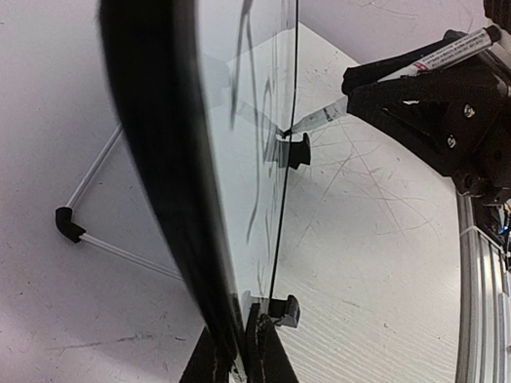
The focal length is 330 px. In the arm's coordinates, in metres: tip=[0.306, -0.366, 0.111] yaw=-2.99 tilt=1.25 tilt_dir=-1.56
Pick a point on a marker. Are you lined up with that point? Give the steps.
Marker: at (476, 42)
Where the gripper would land if lowered vertically: (167, 367)
Offset right in the picture ≈ 0.090 m
Offset up in the picture ≈ 0.109 m
Picture right, in the arm's axes = (cos(yaw), sin(yaw)) = (cos(-2.99), sin(-2.99)) = (-0.989, -0.151)
Picture up, in the arm's axes = (-sin(yaw), cos(yaw)) = (0.151, -0.989)
Move = offset right × picture right + offset up × picture up = 0.090 × (-0.989, -0.151) + 0.109 × (0.151, -0.989) = (-0.073, -0.121) m
Goal = tip + move = (0.306, -0.366) + (-0.073, -0.121) = (0.233, -0.487) m
Distance to move = √((-0.073)² + (-0.121)²) = 0.141 m
Lined up (within 0.02 m)? 0.141 ≥ 0.02, so no
